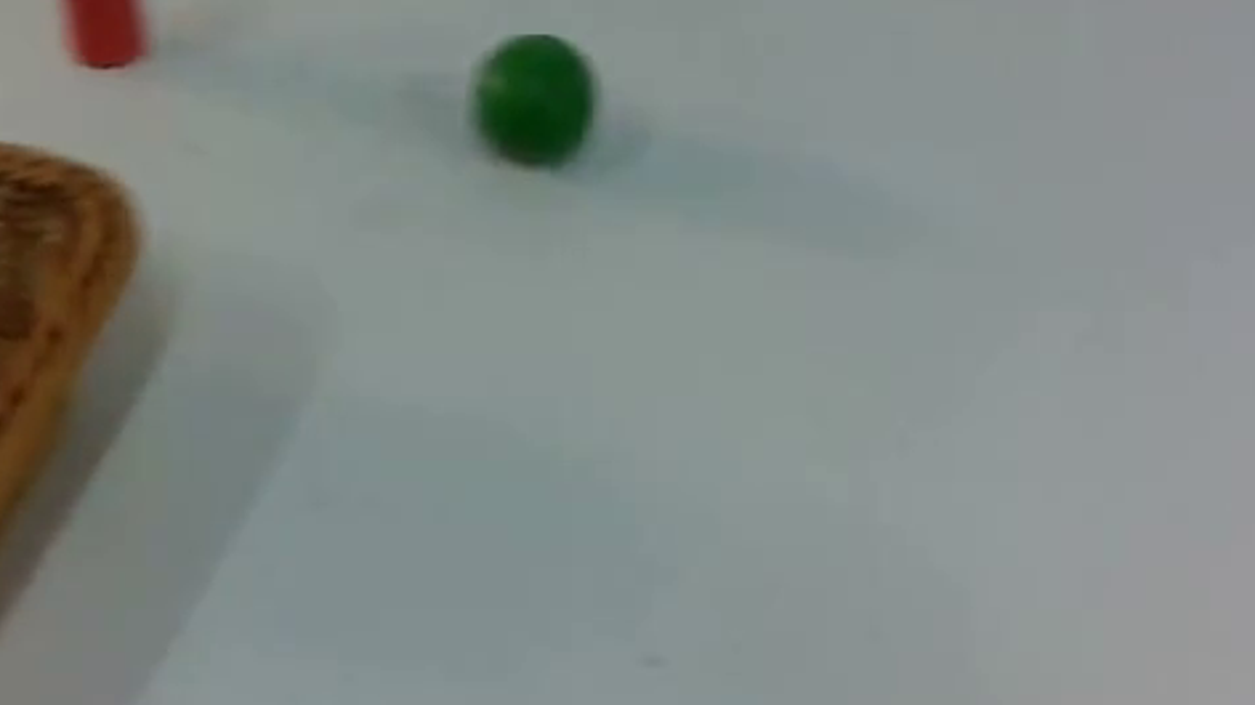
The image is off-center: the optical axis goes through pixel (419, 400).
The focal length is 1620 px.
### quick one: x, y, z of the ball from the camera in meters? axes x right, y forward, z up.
[0.039, 0.560, 0.110]

